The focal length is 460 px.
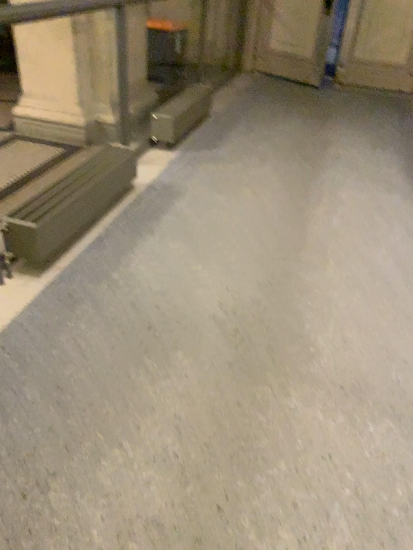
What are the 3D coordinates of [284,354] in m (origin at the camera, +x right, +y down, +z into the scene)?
(0.36, 0.39, 2.08)

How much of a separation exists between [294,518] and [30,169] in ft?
10.7

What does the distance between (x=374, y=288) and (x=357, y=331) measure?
440 millimetres

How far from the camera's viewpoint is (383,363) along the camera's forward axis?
6.84 feet

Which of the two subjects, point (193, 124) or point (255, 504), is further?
point (193, 124)

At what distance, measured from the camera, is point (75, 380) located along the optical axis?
73.1 inches

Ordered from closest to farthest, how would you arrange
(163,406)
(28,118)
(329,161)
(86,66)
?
(163,406) < (86,66) < (28,118) < (329,161)

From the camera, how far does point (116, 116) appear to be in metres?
4.01

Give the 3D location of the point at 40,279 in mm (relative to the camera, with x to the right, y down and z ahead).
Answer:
(-852, 53, 2354)

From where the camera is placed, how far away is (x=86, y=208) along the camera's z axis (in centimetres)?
258

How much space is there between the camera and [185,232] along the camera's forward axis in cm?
297

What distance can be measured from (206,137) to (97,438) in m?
3.52

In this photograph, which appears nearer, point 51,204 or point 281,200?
point 51,204

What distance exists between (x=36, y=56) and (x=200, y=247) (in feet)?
7.73

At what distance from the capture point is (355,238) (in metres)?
3.09

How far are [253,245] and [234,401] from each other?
1.28 m

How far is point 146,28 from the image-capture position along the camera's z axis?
4.10m

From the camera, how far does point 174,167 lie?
3.87 m

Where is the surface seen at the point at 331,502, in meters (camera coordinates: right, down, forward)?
(0.41, 0.77, 1.50)

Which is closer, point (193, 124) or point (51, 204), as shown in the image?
point (51, 204)

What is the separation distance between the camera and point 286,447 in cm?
167

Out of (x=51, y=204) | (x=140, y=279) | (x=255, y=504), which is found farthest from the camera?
(x=51, y=204)

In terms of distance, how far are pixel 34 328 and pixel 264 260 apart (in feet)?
4.48
